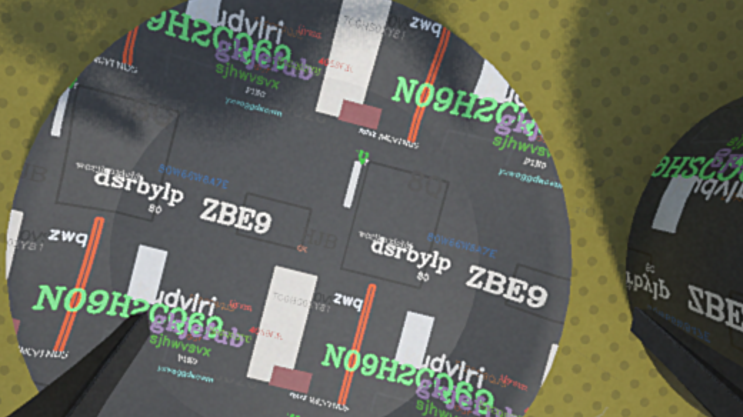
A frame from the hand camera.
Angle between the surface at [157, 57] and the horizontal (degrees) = 25
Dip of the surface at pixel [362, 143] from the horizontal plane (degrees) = 0
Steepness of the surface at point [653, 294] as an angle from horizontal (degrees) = 89
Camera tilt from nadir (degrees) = 10
